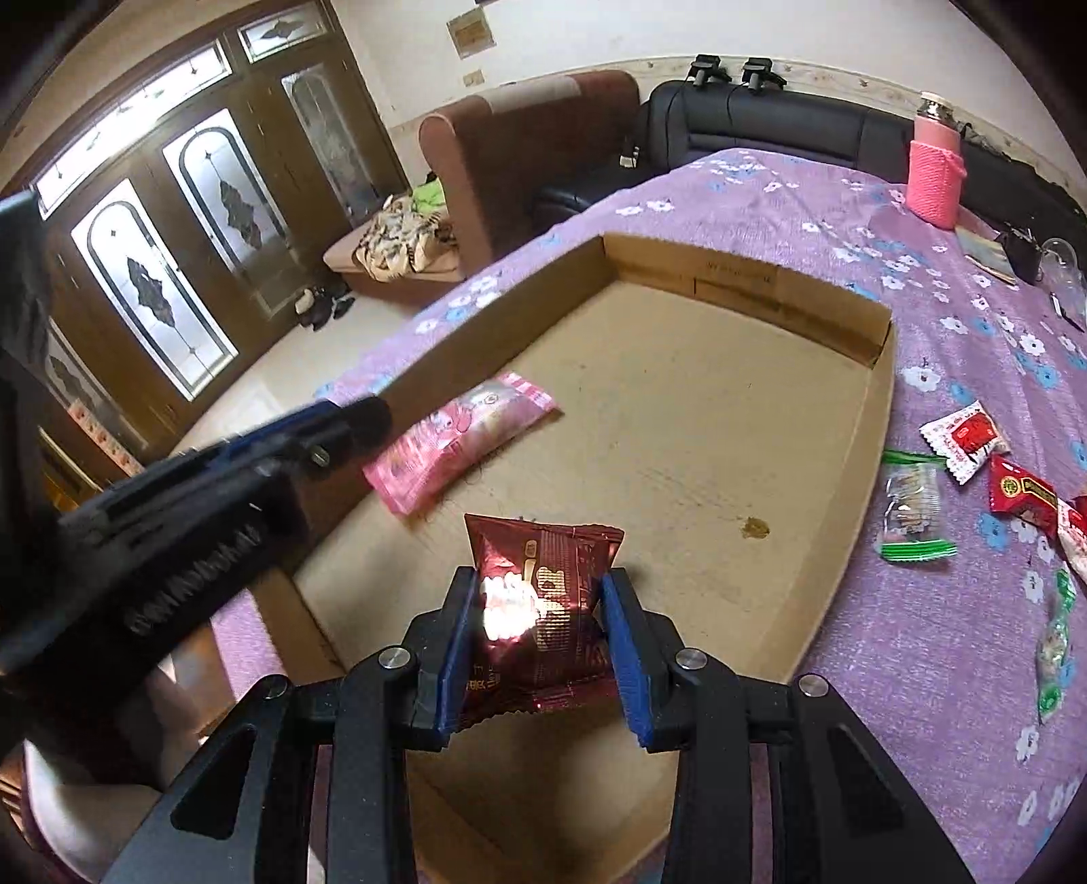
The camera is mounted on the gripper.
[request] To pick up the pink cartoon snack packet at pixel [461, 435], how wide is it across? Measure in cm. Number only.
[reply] 3.3
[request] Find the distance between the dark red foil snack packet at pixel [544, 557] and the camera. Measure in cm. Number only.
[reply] 11.5
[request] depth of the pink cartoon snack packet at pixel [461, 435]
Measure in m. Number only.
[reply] 0.193
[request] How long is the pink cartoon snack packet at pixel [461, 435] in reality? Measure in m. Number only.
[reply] 0.095
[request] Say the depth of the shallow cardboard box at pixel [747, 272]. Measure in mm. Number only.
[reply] 208
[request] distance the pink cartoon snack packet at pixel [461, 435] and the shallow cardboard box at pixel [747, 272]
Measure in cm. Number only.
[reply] 19.2
